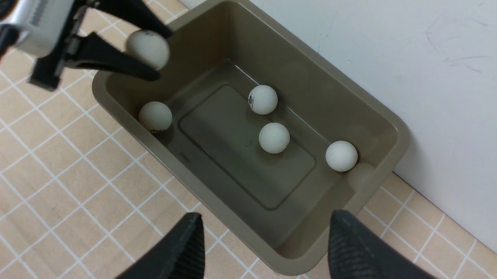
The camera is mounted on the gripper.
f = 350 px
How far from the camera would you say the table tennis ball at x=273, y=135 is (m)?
Depth: 0.44 metres.
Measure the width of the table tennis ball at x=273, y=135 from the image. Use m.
Close to 0.04 metres.
